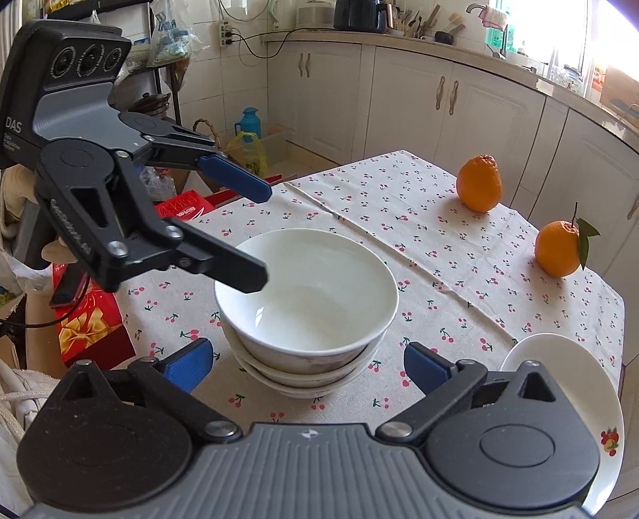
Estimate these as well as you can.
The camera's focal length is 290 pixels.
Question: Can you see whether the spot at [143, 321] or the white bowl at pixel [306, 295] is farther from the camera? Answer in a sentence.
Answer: The spot at [143, 321] lies farther out.

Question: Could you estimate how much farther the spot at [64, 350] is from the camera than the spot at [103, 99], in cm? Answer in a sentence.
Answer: The spot at [64, 350] is farther by 22 cm.

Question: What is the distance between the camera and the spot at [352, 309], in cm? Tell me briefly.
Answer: Looks like 18 cm.

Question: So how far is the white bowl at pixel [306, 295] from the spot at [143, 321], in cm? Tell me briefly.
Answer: About 17 cm.

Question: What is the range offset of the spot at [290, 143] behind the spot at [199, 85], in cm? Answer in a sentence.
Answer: The spot at [290, 143] sits 38 cm further back.

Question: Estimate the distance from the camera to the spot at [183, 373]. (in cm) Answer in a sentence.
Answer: It's about 10 cm away.

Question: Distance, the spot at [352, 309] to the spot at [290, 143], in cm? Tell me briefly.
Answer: Looks like 180 cm.

